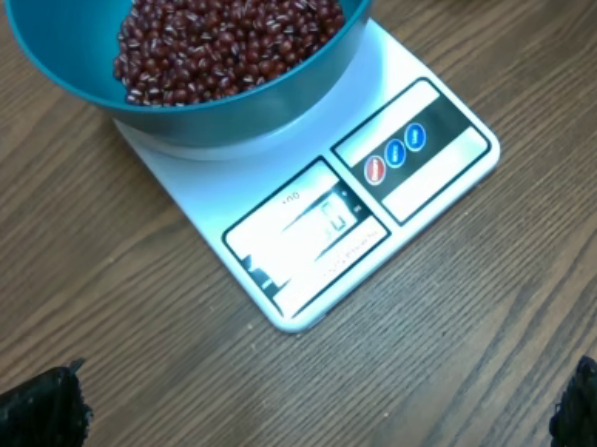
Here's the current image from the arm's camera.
| sideways alignment to the scale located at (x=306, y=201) (mm; count right as positive) | -12 |
| forward gap from fingertips along the tool axis to the scale (mm) | 165 |
